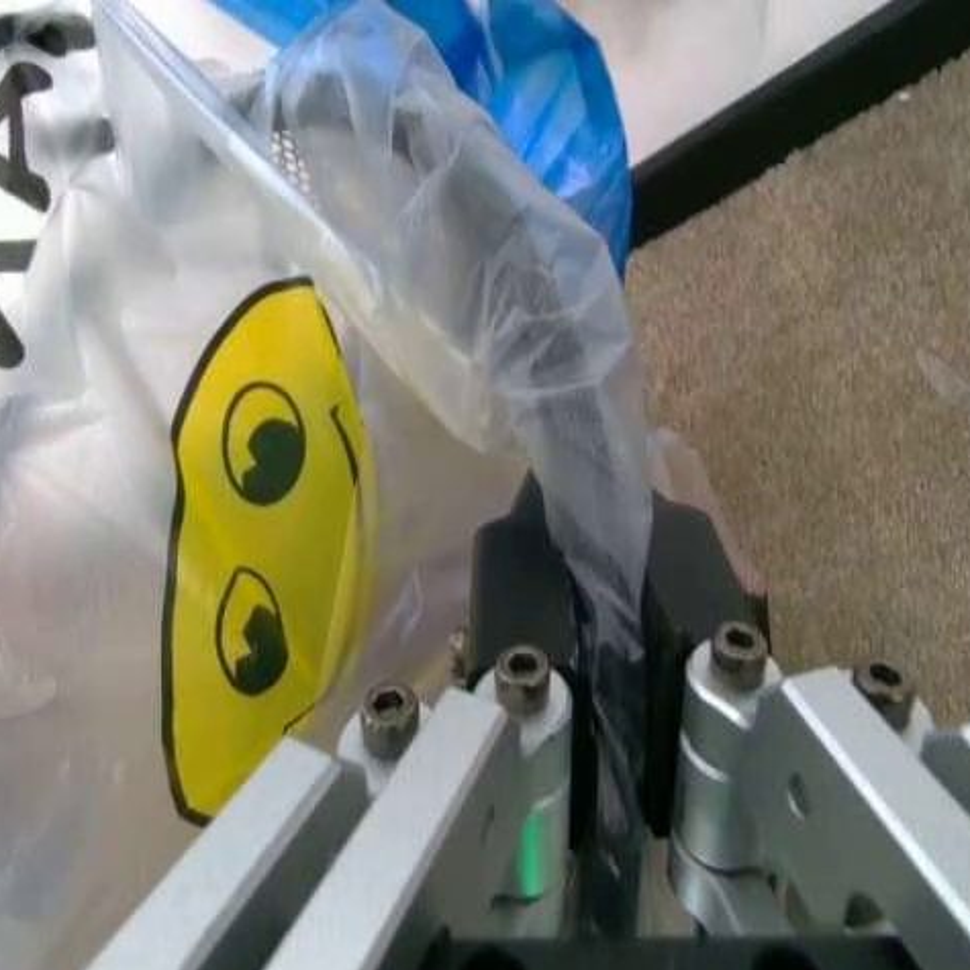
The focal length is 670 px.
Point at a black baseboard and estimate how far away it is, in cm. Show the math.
Location: (821, 76)
Endpoints: (801, 61), (839, 124)
Span in the image = sqrt((839 - 801)**2 + (124 - 61)**2) = 74 px
Real span ~ 4.5 cm
Depth = focal length * real span / span in the image = 670 * 4.5 / 74 = 40.7 cm
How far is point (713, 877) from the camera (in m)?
0.09
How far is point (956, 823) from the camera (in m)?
0.06
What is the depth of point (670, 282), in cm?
47.4
